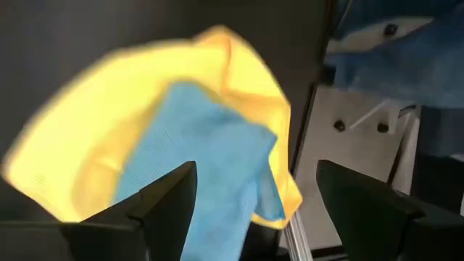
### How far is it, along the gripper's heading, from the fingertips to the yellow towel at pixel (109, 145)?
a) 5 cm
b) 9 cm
b

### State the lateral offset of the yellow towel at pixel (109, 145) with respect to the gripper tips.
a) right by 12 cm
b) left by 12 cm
b

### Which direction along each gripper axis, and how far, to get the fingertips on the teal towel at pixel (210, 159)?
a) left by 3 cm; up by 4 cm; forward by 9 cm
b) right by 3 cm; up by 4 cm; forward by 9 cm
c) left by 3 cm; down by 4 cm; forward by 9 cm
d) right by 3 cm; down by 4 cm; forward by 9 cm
c

